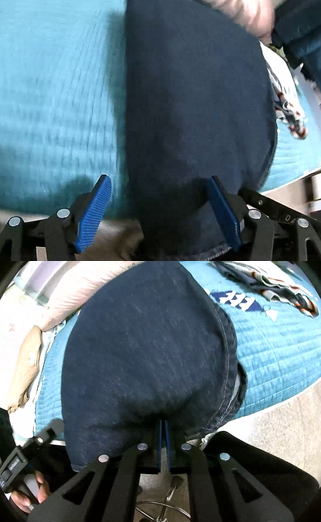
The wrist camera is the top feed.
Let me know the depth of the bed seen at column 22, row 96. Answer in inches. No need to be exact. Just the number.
6

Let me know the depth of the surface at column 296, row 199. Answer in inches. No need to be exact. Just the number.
54

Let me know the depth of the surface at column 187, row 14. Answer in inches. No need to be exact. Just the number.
8

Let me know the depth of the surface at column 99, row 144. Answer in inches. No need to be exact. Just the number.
6

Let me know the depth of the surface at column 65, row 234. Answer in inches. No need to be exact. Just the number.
2

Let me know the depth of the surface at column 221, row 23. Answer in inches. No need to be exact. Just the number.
9

